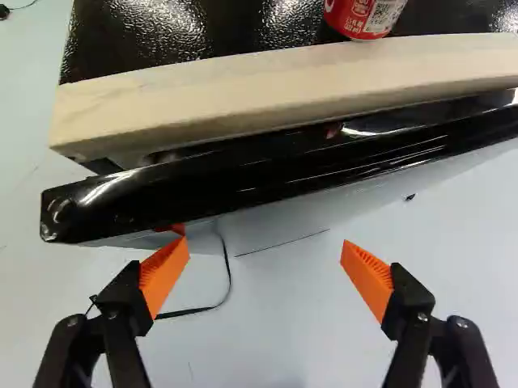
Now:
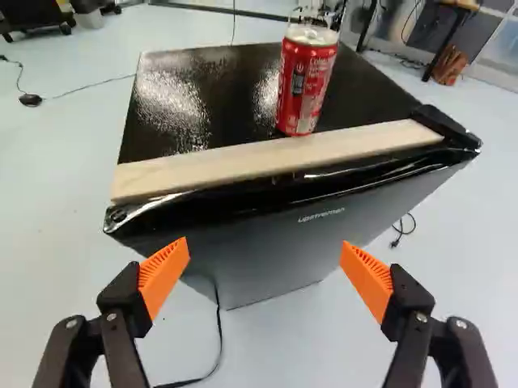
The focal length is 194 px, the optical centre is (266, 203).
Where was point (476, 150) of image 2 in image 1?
out of view
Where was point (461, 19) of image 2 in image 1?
out of view
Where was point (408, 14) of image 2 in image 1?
out of view
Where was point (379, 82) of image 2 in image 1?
out of view
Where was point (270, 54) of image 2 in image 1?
out of view
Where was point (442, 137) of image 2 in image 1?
out of view
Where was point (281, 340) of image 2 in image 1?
[285, 281]
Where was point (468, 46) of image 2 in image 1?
out of view
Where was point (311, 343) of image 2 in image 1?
[313, 285]
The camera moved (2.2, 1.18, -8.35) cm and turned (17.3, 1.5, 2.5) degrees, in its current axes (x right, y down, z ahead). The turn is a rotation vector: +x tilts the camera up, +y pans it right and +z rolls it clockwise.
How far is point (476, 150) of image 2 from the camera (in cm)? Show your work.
In image 1: out of view, so can't triangulate
Depth by eye ≈ 26.6 cm
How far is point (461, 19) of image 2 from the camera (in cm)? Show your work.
In image 1: out of view, so can't triangulate
Depth by eye ≈ 190.5 cm
